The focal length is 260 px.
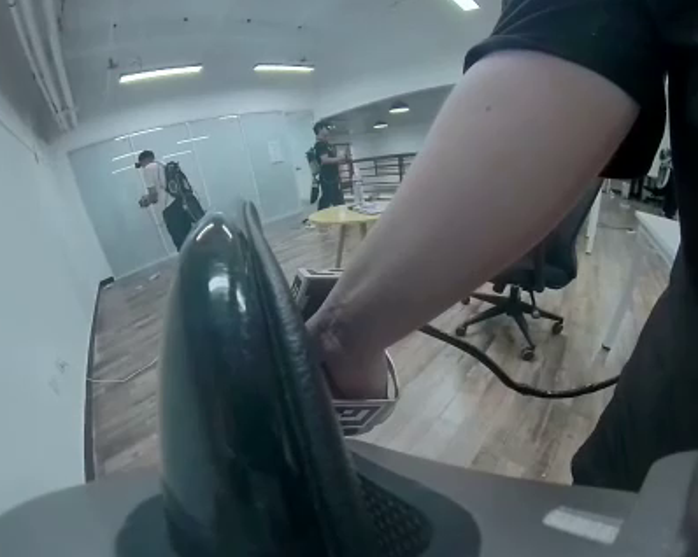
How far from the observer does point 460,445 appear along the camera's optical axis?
908 millimetres

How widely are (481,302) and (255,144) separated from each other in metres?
5.021

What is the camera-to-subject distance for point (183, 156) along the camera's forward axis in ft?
13.005

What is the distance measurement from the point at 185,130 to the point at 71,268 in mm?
3221

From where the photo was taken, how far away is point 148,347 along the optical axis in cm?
163.0

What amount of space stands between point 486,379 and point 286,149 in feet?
18.725

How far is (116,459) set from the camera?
77.4 cm

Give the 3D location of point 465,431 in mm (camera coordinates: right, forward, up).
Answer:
(499, 963, -604)

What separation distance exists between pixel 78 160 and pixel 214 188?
95.59 inches

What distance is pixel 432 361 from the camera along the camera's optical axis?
53.47 inches

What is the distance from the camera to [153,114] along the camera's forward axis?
341.1cm

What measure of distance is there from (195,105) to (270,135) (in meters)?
1.627

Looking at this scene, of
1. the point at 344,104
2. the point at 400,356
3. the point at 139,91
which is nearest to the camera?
the point at 400,356

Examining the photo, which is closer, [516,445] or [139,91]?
[516,445]

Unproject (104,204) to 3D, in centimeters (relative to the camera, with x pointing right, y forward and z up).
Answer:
(-382.1, 313.7, 135.6)

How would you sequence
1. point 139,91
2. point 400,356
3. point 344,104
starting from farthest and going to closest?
point 344,104 → point 139,91 → point 400,356

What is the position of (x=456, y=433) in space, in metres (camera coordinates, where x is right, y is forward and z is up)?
(0.460, 0.959, -0.609)

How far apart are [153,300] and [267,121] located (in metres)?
4.350

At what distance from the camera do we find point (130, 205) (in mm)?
3456

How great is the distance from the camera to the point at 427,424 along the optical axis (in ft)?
3.321

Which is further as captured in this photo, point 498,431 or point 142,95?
point 142,95

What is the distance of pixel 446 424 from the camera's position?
1.005 metres
